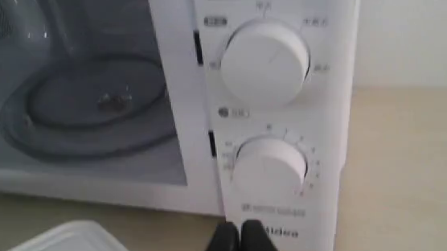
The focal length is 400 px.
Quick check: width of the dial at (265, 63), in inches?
Approx. 1.7 in.

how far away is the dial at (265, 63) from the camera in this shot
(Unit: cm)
Approx. 19.9 cm.

